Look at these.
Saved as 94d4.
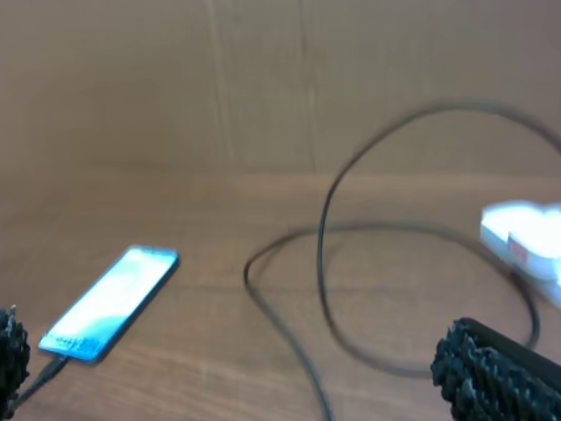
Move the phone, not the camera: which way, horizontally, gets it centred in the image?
right

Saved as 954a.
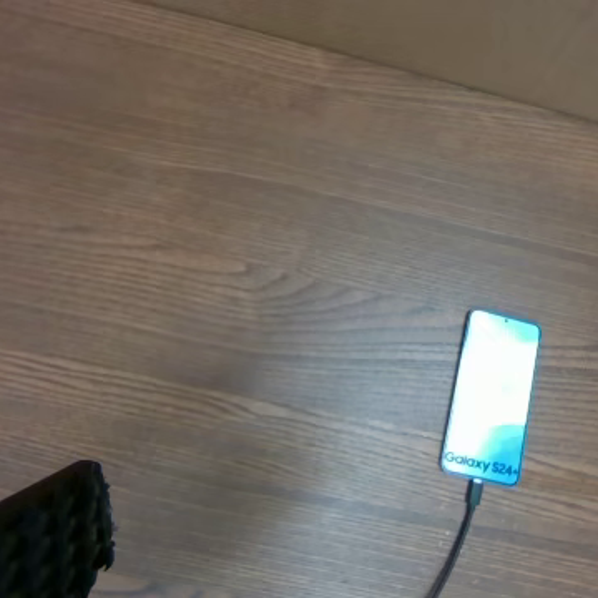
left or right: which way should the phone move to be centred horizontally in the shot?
left

